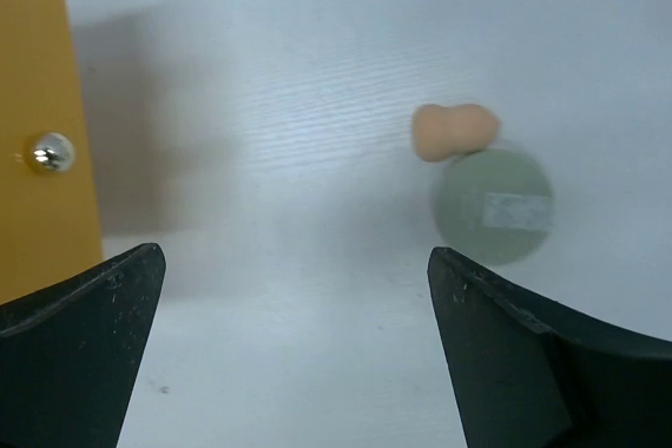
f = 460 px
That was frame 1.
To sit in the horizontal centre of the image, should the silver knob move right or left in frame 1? right
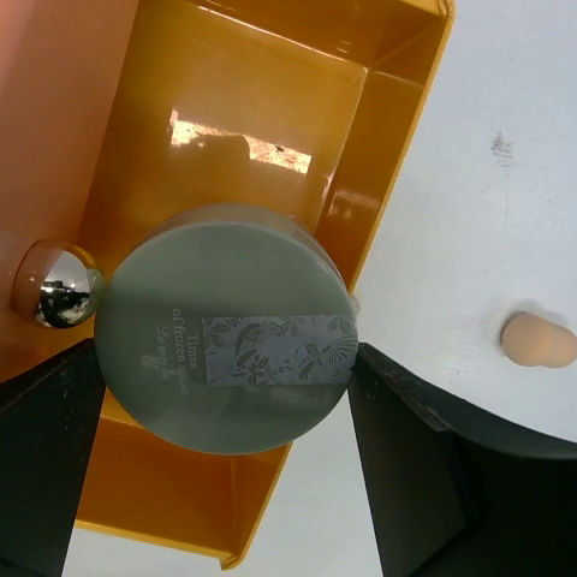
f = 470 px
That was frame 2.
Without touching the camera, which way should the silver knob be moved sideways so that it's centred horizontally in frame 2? right
